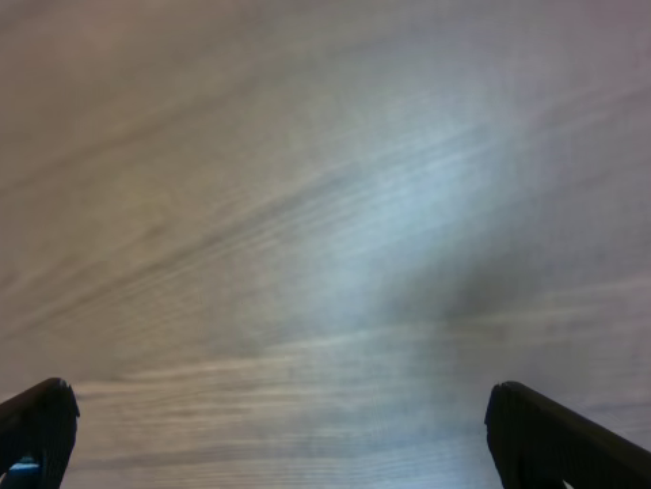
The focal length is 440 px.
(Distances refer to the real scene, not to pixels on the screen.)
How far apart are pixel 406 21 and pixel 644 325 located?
254 mm

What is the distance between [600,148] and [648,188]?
36mm

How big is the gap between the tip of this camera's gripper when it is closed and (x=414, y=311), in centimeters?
24.0

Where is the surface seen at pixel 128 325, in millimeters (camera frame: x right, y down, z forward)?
(-178, 73, 380)

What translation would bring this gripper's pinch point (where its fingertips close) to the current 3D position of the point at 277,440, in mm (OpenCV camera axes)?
(-29, 122, 254)

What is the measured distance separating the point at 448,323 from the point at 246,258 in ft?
0.523

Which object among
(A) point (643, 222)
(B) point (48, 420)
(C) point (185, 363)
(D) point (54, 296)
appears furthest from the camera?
(D) point (54, 296)

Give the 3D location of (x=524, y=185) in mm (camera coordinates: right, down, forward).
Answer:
(131, -39, 306)

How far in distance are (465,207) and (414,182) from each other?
39mm

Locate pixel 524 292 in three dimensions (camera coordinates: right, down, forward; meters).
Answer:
(0.131, 0.032, 0.306)

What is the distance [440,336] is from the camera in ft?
1.046

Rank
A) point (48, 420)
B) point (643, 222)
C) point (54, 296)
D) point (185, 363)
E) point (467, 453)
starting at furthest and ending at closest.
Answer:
point (54, 296) > point (185, 363) > point (467, 453) > point (643, 222) > point (48, 420)

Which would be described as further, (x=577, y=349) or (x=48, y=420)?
(x=577, y=349)

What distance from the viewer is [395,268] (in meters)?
0.326

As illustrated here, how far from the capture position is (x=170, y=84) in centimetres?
36.7

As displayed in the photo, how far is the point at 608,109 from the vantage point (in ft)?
0.965

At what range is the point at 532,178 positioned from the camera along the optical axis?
11.99 inches

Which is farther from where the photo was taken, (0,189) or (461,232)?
(0,189)

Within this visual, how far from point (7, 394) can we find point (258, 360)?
0.930 ft

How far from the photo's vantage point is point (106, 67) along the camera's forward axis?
1.255ft

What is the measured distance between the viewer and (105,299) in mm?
385

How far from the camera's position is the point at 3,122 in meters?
0.413

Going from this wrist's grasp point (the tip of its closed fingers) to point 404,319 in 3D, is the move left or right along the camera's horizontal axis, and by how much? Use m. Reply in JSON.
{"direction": "right", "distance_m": 0.066}

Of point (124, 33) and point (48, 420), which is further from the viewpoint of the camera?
point (124, 33)

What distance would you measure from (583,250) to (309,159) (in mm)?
194

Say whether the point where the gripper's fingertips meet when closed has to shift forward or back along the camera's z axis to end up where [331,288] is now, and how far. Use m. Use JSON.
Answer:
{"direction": "forward", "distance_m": 0.242}

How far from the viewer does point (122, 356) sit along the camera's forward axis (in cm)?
38.1
